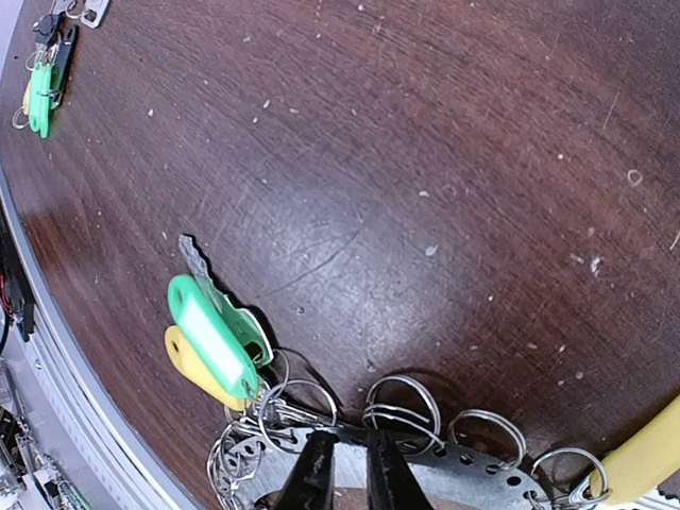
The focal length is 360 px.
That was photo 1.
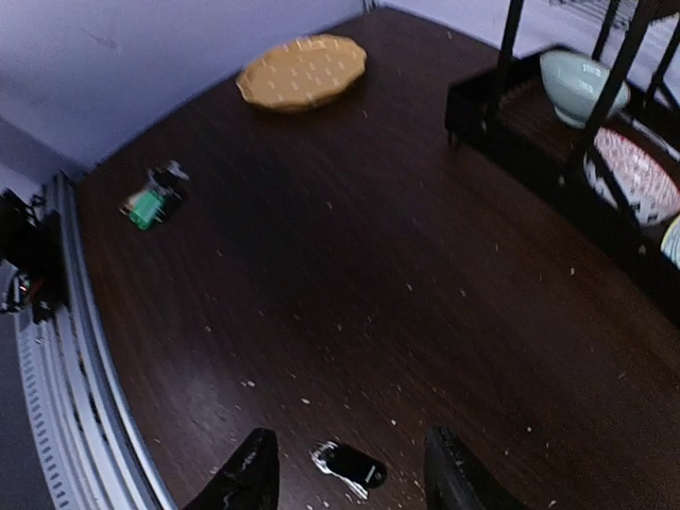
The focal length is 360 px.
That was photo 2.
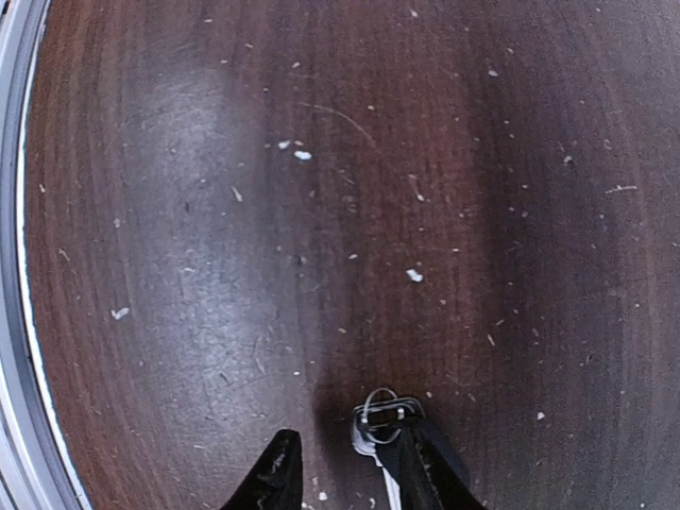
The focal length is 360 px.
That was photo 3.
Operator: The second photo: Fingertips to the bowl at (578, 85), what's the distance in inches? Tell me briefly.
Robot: 17 inches in a straight line.
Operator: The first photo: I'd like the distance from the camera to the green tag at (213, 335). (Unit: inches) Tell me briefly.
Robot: 4 inches or so.
